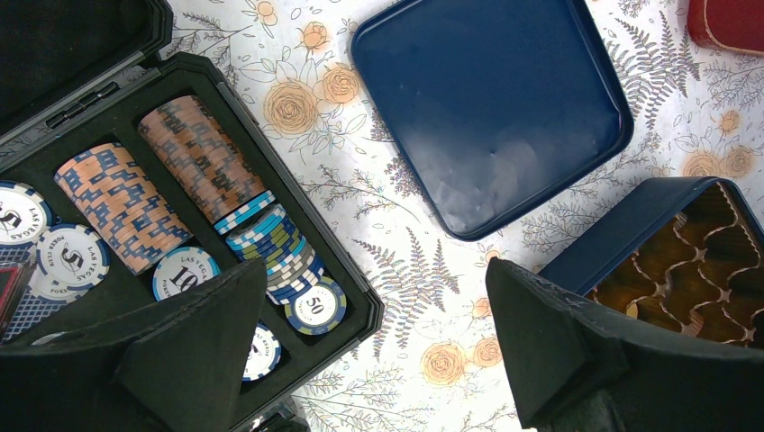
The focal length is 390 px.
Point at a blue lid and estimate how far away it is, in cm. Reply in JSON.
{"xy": [489, 76], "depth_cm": 30.7}
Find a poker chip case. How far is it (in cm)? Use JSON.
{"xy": [62, 94], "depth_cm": 21.3}
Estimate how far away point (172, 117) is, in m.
0.210
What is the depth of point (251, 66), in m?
0.277
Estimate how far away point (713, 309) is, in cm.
32.4
